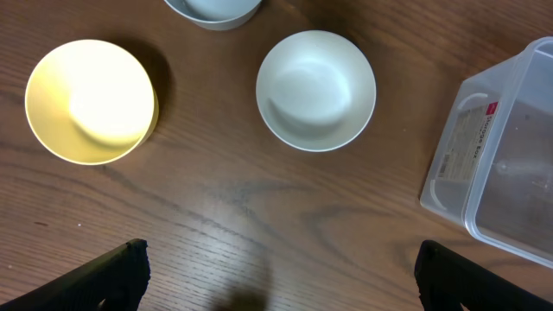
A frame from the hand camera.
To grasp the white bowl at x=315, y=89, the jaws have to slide right.
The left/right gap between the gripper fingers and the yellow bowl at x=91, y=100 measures 20 cm to the left.
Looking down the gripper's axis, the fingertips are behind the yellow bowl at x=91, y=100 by 23 cm.
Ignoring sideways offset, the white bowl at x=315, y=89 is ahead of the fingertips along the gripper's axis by 25 cm.
